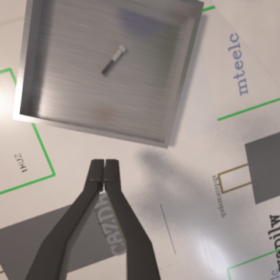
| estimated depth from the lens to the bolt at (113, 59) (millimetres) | 170 |
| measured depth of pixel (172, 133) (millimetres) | 206 |
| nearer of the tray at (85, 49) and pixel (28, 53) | pixel (28, 53) |
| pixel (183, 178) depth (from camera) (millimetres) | 219 |
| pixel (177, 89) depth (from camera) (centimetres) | 17.9 |
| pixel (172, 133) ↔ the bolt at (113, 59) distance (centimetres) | 10.9 |
